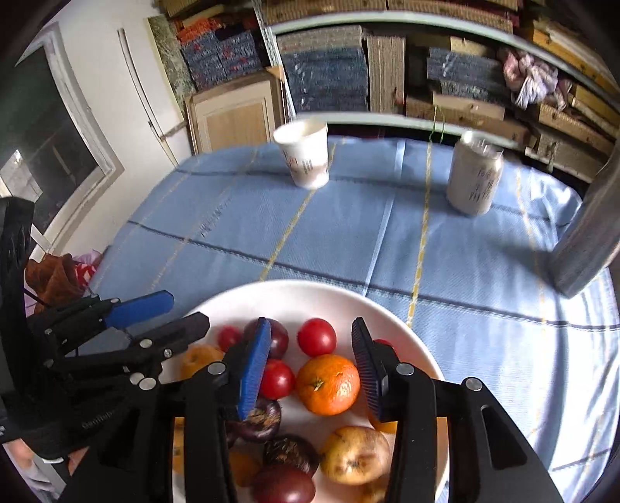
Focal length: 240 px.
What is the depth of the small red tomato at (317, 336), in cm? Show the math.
Actual size: about 2.9 cm
Edges: (297, 341), (335, 332)
Size in the image = sqrt((335 - 297)^2 + (341 - 332)^2) = 39 px
Distance = focal length * actual size / size in the image = 240 * 2.9 / 39 = 17.8 cm
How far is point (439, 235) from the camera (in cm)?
24.1
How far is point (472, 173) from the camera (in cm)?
20.5
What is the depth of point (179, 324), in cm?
12.0
